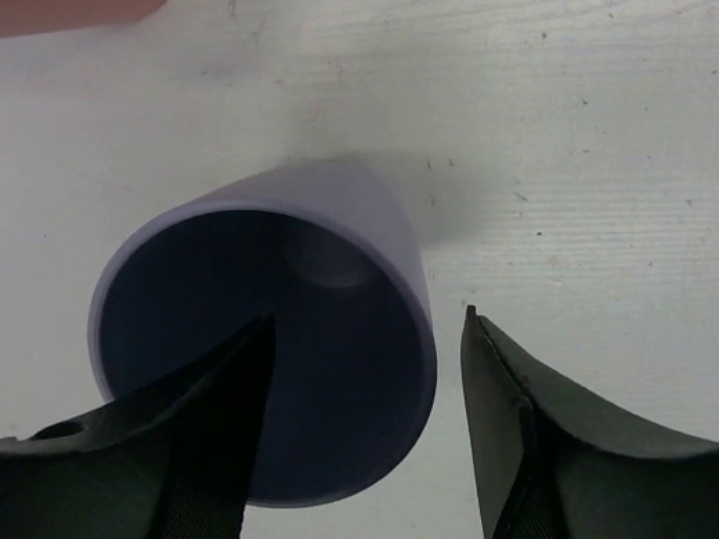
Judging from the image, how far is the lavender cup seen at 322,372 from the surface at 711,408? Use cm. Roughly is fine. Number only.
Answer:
18
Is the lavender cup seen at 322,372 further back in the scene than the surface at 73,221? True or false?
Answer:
False.
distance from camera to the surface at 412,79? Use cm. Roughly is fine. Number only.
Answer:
19
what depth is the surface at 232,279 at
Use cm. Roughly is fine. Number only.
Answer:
19
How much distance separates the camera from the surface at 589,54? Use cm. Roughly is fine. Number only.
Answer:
18
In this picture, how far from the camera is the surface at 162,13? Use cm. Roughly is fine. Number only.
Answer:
20
